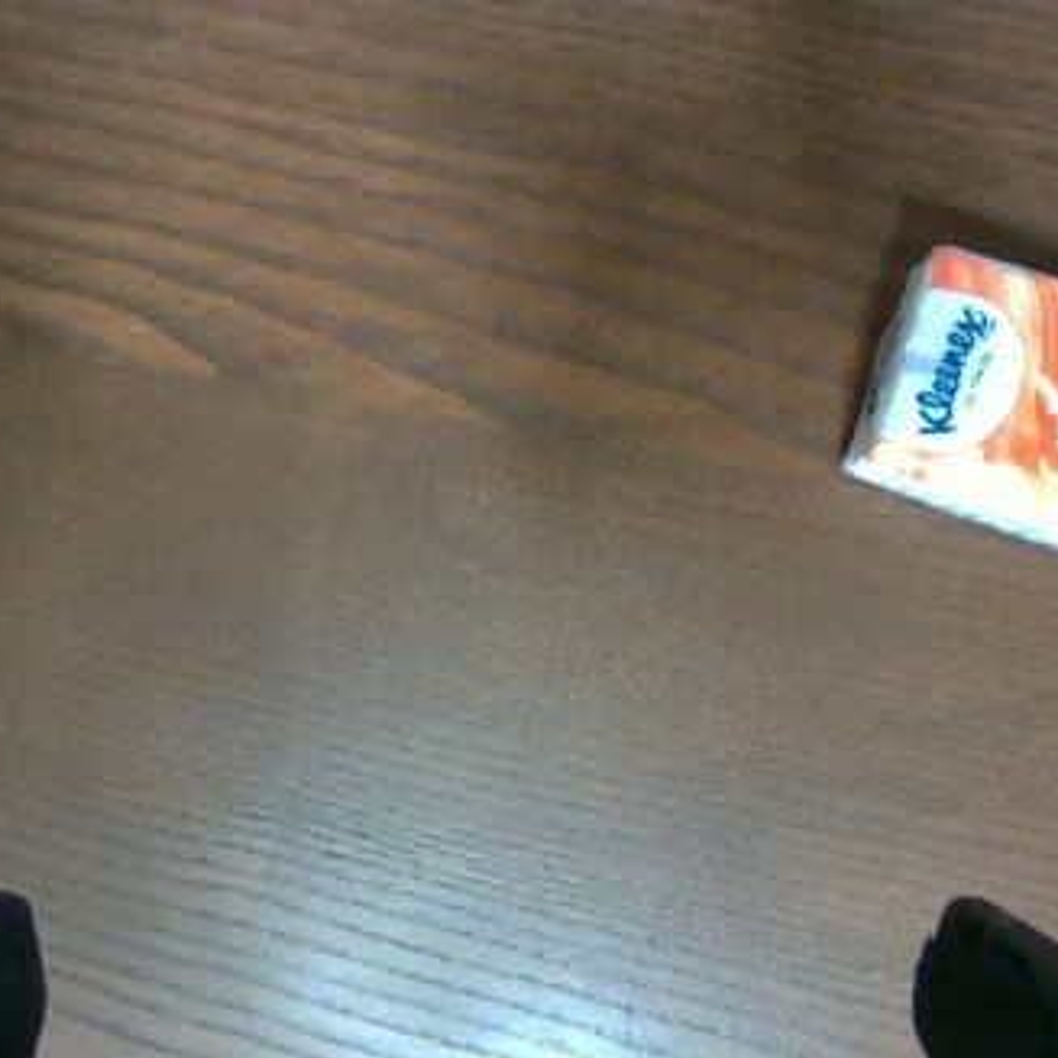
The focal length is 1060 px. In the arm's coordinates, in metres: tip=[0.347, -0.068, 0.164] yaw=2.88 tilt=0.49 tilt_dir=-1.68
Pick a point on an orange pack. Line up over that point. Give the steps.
Orange pack: at (1053, 415)
Where the gripper would land: (522, 735)
Error right in the picture ≈ 0.117 m
Error up in the picture ≈ 0.076 m
Picture right, in the arm's axes = (cos(yaw), sin(yaw)) = (cos(2.88), sin(2.88)) = (-0.966, 0.259)
Picture up, in the arm's axes = (-sin(yaw), cos(yaw)) = (-0.259, -0.966)
Move = error right × picture right + error up × picture up = 0.117 × (-0.966, 0.259) + 0.076 × (-0.259, -0.966) = (-0.133, -0.043) m
Target = tip + move = (0.347, -0.068) + (-0.133, -0.043) = (0.214, -0.111) m
Distance to move = √((-0.133)² + (-0.043)²) = 0.140 m
Lined up before the move (within 0.02 m)? 0.140 ≥ 0.02, so no
